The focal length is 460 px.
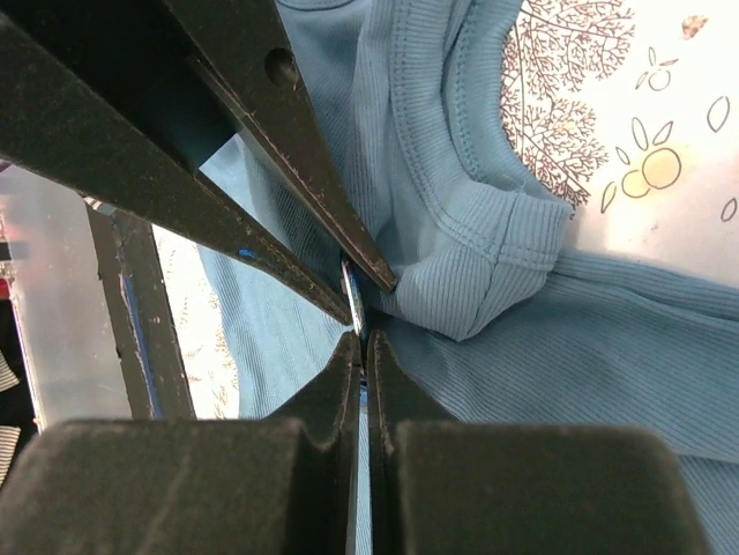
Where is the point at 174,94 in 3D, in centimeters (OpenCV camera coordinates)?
(-4.6, -4.4, 10.5)

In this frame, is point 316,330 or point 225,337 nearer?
point 316,330

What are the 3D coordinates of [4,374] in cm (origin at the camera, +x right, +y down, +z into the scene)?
(-73.7, 18.4, 90.3)

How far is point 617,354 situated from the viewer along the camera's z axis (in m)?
0.132

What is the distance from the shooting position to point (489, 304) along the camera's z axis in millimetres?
142

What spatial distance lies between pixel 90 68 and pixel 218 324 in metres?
0.228

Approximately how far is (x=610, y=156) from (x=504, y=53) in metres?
0.051

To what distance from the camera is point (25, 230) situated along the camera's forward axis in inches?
24.09

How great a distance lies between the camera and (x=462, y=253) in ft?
0.458

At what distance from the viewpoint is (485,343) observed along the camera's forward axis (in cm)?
15.8

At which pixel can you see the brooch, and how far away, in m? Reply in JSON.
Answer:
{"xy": [352, 296], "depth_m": 0.148}

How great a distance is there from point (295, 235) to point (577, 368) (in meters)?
0.100

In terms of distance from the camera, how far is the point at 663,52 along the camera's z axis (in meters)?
0.125

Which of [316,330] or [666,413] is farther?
[316,330]

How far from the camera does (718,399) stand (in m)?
0.113

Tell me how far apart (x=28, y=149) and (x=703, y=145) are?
6.24 inches

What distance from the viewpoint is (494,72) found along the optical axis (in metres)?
0.157

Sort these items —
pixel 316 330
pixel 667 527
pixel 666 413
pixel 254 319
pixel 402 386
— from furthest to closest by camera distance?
pixel 254 319 > pixel 316 330 > pixel 666 413 > pixel 402 386 > pixel 667 527
